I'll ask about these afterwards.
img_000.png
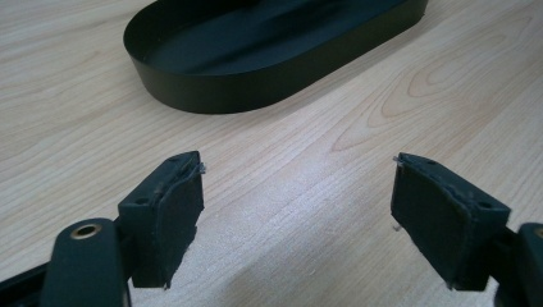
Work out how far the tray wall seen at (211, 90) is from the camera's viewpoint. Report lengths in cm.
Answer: 17.2 cm
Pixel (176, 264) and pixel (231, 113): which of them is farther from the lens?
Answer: Pixel (231, 113)
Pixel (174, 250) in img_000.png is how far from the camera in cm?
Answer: 7.7 cm
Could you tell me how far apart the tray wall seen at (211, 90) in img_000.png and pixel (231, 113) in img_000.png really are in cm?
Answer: 2.1 cm
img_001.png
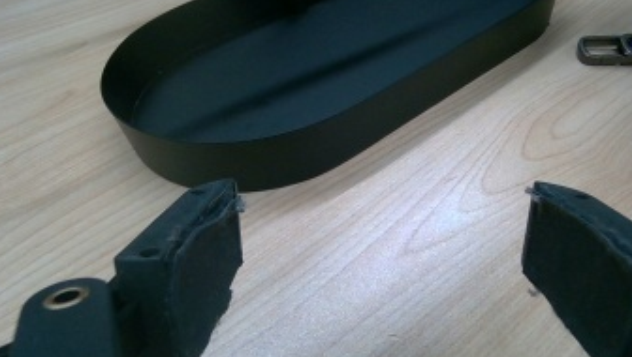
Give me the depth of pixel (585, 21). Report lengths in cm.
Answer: 25.2 cm
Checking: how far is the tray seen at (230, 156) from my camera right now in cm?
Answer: 17.2 cm
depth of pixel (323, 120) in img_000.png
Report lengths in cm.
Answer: 17.8 cm
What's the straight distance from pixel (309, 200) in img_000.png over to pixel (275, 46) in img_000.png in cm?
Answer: 15.0 cm
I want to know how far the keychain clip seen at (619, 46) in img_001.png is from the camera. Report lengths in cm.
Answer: 21.8 cm
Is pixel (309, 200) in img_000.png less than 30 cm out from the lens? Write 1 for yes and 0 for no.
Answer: 1
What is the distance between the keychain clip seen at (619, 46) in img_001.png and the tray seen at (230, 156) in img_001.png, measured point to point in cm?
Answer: 22.2 cm
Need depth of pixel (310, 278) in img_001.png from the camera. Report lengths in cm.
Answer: 15.3 cm
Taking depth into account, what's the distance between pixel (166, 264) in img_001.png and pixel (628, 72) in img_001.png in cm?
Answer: 25.4 cm
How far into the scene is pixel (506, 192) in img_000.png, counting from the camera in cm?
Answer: 13.9 cm
